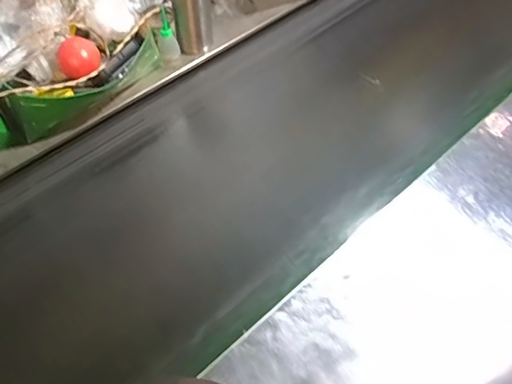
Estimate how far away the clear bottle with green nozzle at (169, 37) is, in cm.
97.2
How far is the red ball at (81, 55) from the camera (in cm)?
85.6
